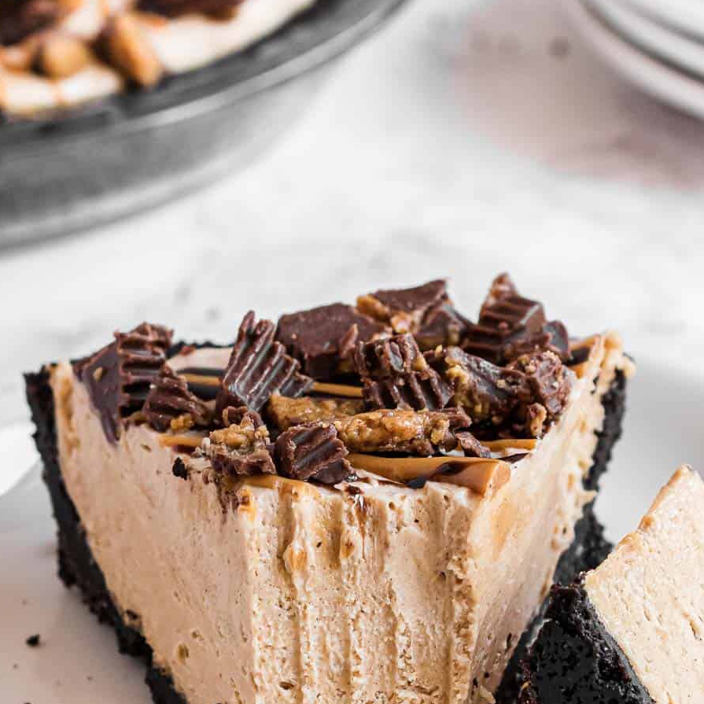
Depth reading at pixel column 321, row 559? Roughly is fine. roughly 17 inches
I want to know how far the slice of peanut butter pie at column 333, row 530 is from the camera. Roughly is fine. roughly 17 inches
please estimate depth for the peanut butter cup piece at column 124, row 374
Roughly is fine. roughly 18 inches
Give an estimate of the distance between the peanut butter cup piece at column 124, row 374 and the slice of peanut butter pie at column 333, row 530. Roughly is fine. roughly 2 inches
